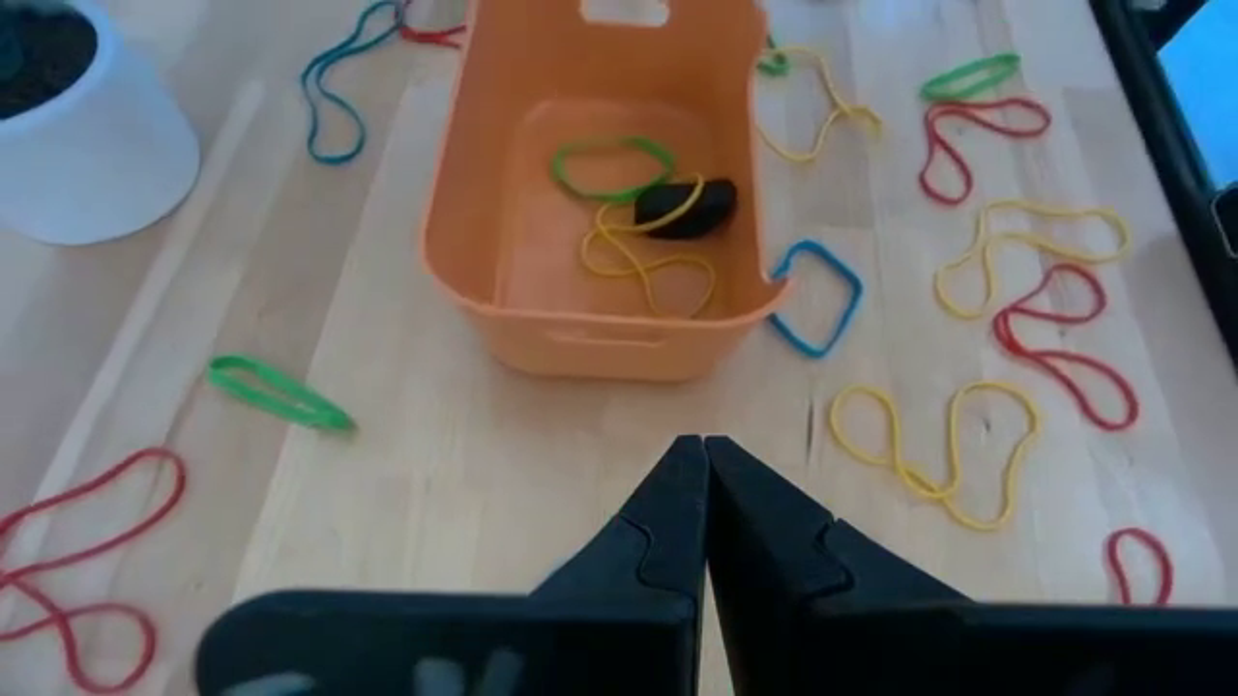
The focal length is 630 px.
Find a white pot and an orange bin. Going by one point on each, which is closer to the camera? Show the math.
White pot: at (101, 147), depth ≈ 28.3 cm
Orange bin: at (569, 78), depth ≈ 36.0 cm
Comparison: 28.3 < 36.0
Closer: white pot
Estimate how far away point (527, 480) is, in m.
0.28
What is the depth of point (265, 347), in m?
0.30
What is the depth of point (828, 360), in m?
0.31
